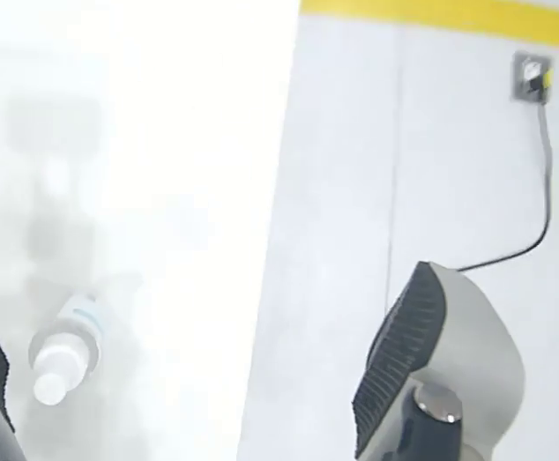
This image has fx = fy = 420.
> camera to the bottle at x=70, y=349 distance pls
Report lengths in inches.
7.8 in
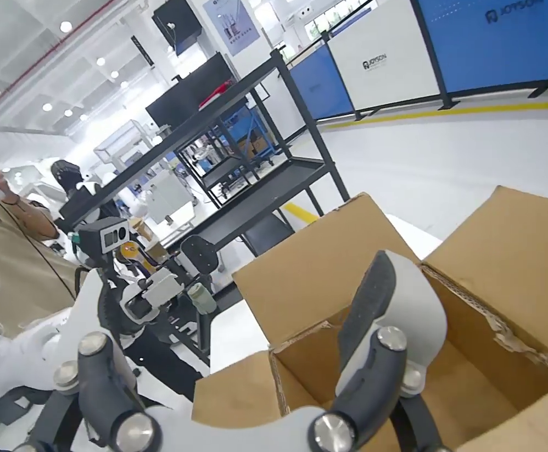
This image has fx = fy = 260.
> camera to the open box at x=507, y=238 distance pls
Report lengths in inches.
11.2 in
